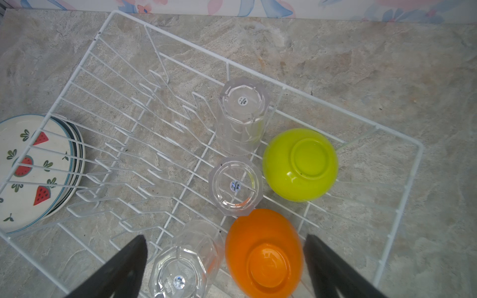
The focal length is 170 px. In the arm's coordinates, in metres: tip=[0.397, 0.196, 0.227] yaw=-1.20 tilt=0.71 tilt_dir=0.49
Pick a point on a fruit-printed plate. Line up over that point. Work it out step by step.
Fruit-printed plate: at (27, 201)
Spot straight below the gripper: (232, 218)
Offset right in the image: about -0.382 m
Offset up in the image: about 0.011 m
Image right, in the arm's axes = (cos(yaw), sin(yaw)) = (cos(-1.20), sin(-1.20)) = (0.362, -0.932)
Image up, in the arm's axes = (-sin(yaw), cos(yaw)) = (0.932, 0.362)
Move = offset right * image right + offset up * image up = -0.382 * (0.362, -0.932) + 0.011 * (0.932, 0.362) = (-0.128, 0.360) m
Target = tip + move = (0.397, 0.196) + (-0.128, 0.360) = (0.269, 0.556) m
Distance to move = sqrt((-0.128)^2 + 0.360^2) = 0.382 m
Lined up to begin with (within 0.02 m)? 0.382 >= 0.02, so no
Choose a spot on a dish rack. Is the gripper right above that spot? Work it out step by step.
Dish rack: at (139, 93)
Spot straight below the gripper: (232, 218)
Offset right in the image: about -0.203 m
Offset up in the image: about 0.222 m
Image right, in the arm's axes = (cos(yaw), sin(yaw)) = (cos(-1.20), sin(-1.20)) = (0.362, -0.932)
Image up, in the arm's axes = (-sin(yaw), cos(yaw)) = (0.932, 0.362)
Move = offset right * image right + offset up * image up = -0.203 * (0.362, -0.932) + 0.222 * (0.932, 0.362) = (0.133, 0.270) m
Target = tip + move = (0.397, 0.196) + (0.133, 0.270) = (0.530, 0.466) m
Distance to move = sqrt(0.133^2 + 0.270^2) = 0.301 m
Lined up (within 0.02 m)? 0.301 >= 0.02, so no
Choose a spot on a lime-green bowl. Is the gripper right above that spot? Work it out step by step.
Lime-green bowl: at (300, 158)
Spot straight below the gripper: (232, 218)
Offset right in the image: about 0.090 m
Offset up in the image: about 0.067 m
Image right, in the arm's axes = (cos(yaw), sin(yaw)) = (cos(-1.20), sin(-1.20)) = (0.362, -0.932)
Image up, in the arm's axes = (-sin(yaw), cos(yaw)) = (0.932, 0.362)
Move = offset right * image right + offset up * image up = 0.090 * (0.362, -0.932) + 0.067 * (0.932, 0.362) = (0.095, -0.060) m
Target = tip + move = (0.397, 0.196) + (0.095, -0.060) = (0.492, 0.136) m
Distance to move = sqrt(0.095^2 + (-0.060)^2) = 0.112 m
Lined up (within 0.02 m)? 0.112 >= 0.02, so no
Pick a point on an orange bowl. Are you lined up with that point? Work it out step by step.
Orange bowl: at (264, 252)
Spot straight below the gripper: (232, 218)
Offset right in the image: about 0.037 m
Offset up in the image: about -0.042 m
Image right, in the arm's axes = (cos(yaw), sin(yaw)) = (cos(-1.20), sin(-1.20)) = (0.362, -0.932)
Image up, in the arm's axes = (-sin(yaw), cos(yaw)) = (0.932, 0.362)
Move = offset right * image right + offset up * image up = 0.037 * (0.362, -0.932) + (-0.042) * (0.932, 0.362) = (-0.026, -0.050) m
Target = tip + move = (0.397, 0.196) + (-0.026, -0.050) = (0.371, 0.146) m
Distance to move = sqrt((-0.026)^2 + (-0.050)^2) = 0.056 m
Lined up (within 0.02 m)? 0.056 >= 0.02, so no
